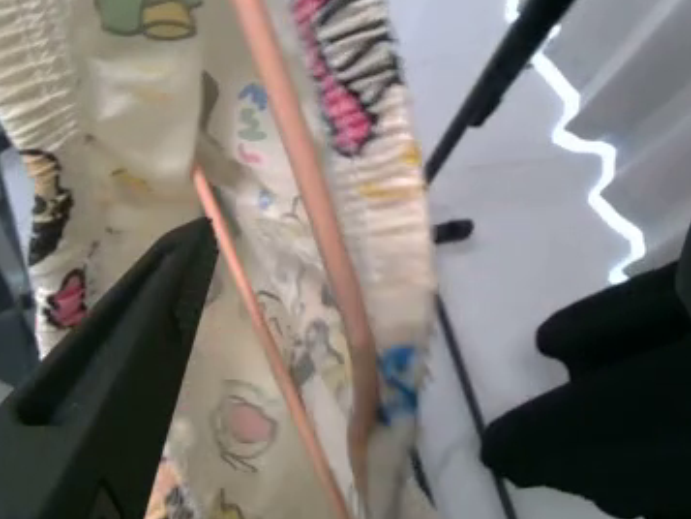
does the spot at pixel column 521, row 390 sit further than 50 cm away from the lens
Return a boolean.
true
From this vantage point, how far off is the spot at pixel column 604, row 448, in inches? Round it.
23 in
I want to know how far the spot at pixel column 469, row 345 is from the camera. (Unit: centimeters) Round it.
127 cm
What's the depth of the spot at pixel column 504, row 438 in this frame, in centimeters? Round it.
81 cm
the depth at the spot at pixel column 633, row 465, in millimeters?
532 mm
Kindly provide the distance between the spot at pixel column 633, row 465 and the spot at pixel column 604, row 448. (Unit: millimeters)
56 mm
